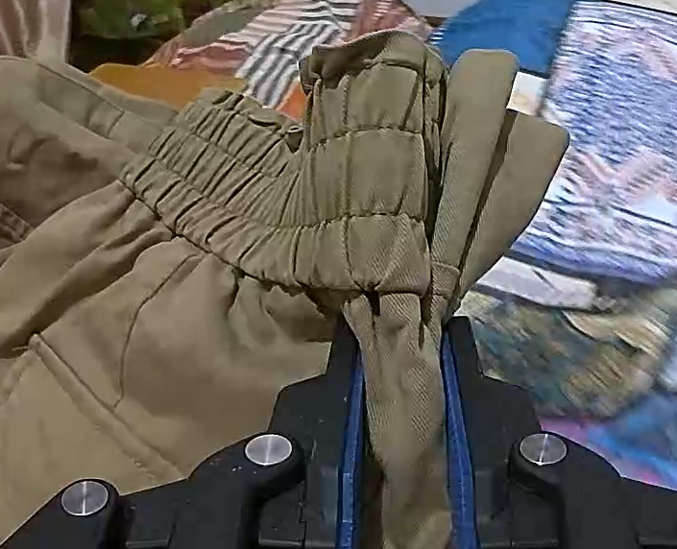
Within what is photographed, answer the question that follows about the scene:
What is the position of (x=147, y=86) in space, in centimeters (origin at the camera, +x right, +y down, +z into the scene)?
(-28.6, -26.7, 81.2)

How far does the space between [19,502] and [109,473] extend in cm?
2.9

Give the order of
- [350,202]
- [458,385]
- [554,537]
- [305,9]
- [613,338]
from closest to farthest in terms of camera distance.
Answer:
[554,537], [458,385], [350,202], [613,338], [305,9]

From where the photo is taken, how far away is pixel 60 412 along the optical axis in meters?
0.14

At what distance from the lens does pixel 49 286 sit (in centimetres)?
15.2

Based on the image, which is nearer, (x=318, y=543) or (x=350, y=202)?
(x=318, y=543)

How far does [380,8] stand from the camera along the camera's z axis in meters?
0.88

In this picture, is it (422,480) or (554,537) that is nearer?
(554,537)

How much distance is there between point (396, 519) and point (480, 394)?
1.32 inches

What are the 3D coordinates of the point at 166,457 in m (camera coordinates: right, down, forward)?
(-0.040, 0.043, 0.131)

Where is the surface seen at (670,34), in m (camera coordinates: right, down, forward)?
(0.332, -0.234, 0.491)

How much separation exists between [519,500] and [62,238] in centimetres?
14.0

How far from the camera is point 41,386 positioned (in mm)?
141

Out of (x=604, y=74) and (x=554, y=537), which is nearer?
(x=554, y=537)

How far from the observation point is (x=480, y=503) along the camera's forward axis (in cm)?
7.1

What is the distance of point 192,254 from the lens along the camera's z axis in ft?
0.50

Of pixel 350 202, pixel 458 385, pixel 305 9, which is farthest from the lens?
pixel 305 9

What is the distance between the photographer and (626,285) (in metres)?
0.39

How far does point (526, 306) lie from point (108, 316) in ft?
1.07

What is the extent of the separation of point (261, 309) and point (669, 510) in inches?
3.99

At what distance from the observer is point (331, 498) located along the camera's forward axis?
0.07 meters

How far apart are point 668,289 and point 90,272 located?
13.94 inches

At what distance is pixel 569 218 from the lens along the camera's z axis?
43.0 centimetres
